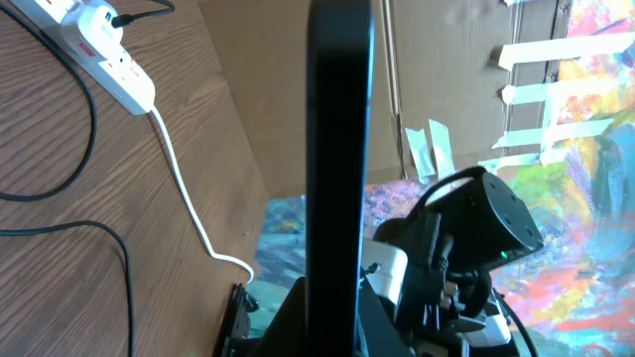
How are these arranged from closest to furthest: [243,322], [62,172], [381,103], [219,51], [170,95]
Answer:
[62,172] → [170,95] → [243,322] → [219,51] → [381,103]

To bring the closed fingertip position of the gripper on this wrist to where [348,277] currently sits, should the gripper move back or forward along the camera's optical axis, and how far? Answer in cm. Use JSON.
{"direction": "back", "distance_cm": 3.6}

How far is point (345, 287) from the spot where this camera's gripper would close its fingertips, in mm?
39

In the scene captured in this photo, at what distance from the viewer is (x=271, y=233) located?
45.70 inches

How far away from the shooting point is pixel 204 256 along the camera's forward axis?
59.9 cm

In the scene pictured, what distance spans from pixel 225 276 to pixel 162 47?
0.46 m

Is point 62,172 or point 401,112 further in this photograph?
point 401,112

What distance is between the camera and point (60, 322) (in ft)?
1.02

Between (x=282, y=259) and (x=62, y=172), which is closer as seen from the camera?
(x=62, y=172)

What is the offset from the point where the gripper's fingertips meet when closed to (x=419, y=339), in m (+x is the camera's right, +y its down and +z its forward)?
(0.058, 0.057, 0.086)

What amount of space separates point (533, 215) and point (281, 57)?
96.2 cm

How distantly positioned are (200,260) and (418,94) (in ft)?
2.22

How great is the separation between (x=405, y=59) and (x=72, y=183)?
748 millimetres

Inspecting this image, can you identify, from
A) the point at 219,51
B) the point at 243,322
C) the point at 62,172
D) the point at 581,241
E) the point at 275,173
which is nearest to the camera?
the point at 62,172

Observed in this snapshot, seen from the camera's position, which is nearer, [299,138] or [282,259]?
[299,138]

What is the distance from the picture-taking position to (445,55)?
813 millimetres

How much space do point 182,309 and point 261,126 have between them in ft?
1.83

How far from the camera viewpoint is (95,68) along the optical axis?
0.39 metres

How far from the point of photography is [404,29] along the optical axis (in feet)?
2.56

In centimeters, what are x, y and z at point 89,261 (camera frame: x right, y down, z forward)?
(-25.4, 9.1, 35.6)

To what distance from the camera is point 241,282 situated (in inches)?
29.13

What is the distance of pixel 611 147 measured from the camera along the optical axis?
94.3 centimetres

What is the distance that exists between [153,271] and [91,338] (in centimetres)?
11.9

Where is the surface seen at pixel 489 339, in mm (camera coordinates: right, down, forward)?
(149, 140, 278)

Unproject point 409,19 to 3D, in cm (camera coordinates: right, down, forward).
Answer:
(21.9, -38.5, 77.1)

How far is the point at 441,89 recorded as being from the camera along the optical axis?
2.825 ft

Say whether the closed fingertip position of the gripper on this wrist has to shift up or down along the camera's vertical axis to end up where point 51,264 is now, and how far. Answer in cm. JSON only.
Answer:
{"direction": "down", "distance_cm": 5.0}
